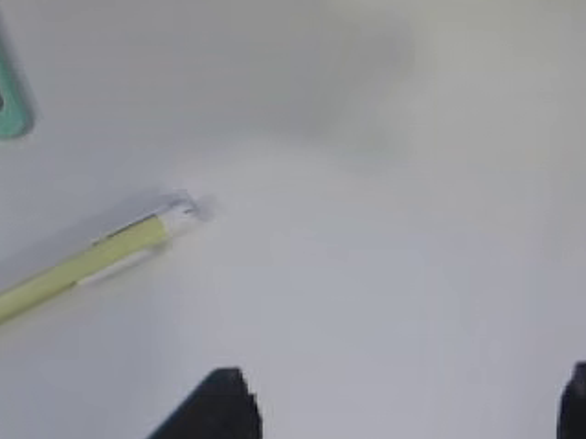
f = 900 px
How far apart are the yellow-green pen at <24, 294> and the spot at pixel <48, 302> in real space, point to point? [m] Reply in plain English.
The distance separating the yellow-green pen at <24, 294> and the spot at pixel <48, 302> is roughly 0.013 metres.
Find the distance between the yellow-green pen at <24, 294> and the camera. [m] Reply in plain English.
The depth of the yellow-green pen at <24, 294> is 0.327 metres.
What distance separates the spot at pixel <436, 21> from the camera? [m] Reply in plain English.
The spot at pixel <436, 21> appears at a camera distance of 0.351 metres.
